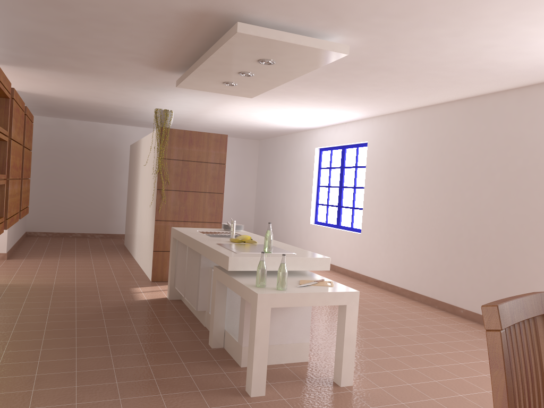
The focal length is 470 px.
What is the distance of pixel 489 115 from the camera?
5137 mm

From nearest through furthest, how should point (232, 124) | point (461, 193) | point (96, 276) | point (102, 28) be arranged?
1. point (102, 28)
2. point (461, 193)
3. point (96, 276)
4. point (232, 124)

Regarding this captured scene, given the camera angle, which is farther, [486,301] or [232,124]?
[232,124]

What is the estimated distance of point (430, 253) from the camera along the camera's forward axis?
5874 mm

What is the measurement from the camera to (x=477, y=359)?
12.8ft

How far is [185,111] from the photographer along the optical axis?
7846 millimetres

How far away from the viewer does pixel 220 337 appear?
377cm

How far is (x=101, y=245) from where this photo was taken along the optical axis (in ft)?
30.2

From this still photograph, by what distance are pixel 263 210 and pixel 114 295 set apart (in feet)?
20.0

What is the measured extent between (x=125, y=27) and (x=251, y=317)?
2.48 metres

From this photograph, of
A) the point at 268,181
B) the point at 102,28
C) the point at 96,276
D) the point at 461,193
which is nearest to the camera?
the point at 102,28

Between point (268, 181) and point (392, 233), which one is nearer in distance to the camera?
point (392, 233)

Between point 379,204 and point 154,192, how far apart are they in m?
3.21

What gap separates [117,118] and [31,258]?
10.9ft

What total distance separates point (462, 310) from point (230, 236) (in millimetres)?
2761

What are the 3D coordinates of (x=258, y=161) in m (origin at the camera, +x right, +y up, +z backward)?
(-0.33, 1.05, -11.57)

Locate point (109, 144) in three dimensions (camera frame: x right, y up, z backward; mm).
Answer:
(-3545, 1301, -10257)

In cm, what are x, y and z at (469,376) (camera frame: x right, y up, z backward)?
(147, -129, -351)

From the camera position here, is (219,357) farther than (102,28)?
No

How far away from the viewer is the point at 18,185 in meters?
4.66

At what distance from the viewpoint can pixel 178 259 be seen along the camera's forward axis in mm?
5093

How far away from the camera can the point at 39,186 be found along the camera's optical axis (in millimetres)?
9778

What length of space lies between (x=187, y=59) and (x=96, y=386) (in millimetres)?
3041
